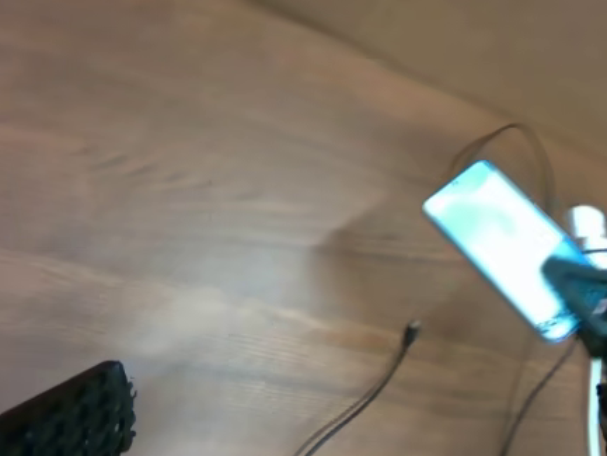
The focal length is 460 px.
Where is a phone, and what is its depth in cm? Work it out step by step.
Location: (492, 222)
Edges: (487, 278), (548, 219)
Apparent size = sqrt((548 - 487)^2 + (278 - 219)^2) = 85 px
True size ≈ 7.4 cm
Distance = focal length * true size / apparent size = 460 * 7.4 / 85 = 40.0 cm
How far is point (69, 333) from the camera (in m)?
0.417
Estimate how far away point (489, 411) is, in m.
0.590
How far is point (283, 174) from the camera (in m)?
0.544
